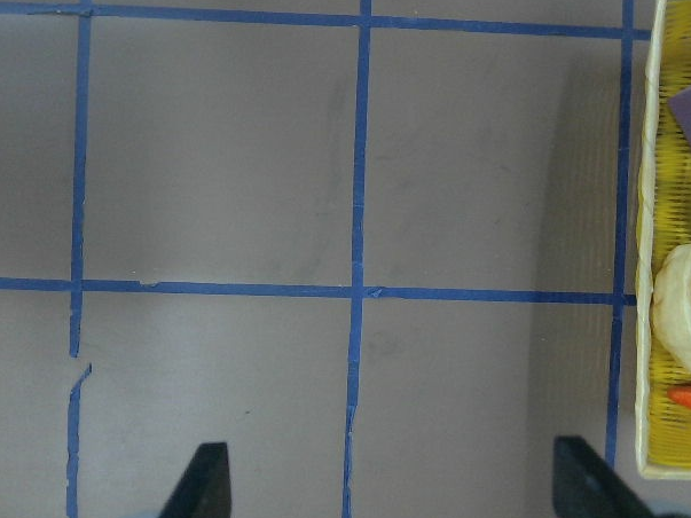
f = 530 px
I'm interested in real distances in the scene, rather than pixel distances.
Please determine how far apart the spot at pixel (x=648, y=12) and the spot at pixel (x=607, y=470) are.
About 488 millimetres
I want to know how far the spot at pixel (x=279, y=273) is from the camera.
About 467 millimetres
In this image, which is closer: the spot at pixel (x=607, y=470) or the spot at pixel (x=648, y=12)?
The spot at pixel (x=607, y=470)
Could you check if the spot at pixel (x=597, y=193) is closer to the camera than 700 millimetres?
Yes
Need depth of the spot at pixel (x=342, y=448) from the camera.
About 471 millimetres
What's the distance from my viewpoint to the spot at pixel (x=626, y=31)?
About 472 millimetres
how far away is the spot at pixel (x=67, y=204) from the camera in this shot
About 461 millimetres
